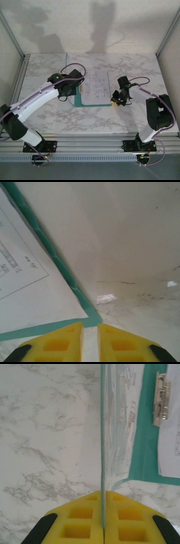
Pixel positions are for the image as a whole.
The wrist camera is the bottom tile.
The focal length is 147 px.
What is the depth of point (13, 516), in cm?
30.4
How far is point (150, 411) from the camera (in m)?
0.27
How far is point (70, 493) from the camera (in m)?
0.29
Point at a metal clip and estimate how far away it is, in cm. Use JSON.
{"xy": [161, 399], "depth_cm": 26.5}
